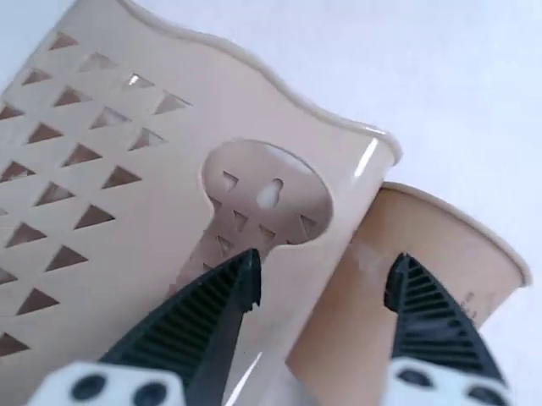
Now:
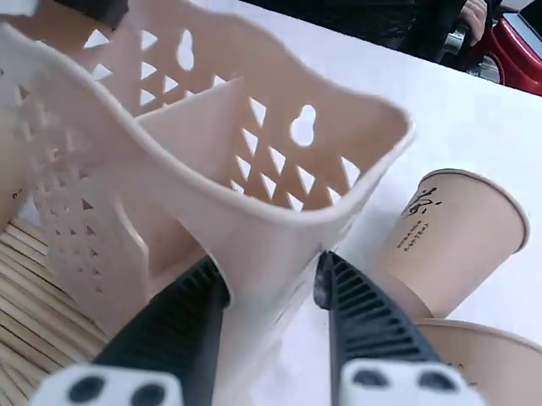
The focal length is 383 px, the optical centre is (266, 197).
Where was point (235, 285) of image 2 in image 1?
moved
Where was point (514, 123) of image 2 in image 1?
out of view
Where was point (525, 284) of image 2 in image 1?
out of view
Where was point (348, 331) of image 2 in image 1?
on the gripper
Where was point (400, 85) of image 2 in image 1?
[498, 74]
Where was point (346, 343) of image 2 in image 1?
on the gripper
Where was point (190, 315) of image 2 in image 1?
on the gripper
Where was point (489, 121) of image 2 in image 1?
out of view
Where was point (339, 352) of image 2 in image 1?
on the gripper
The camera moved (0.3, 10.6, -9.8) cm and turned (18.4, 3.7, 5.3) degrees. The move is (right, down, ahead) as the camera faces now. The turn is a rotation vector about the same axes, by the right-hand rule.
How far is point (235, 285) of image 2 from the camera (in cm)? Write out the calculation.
Match in image 1: it moved, so can't triangulate
Depth by eye ~ 11.6 cm
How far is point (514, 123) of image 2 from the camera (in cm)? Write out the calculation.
Match in image 1: out of view, so can't triangulate
Depth by eye ~ 38.4 cm
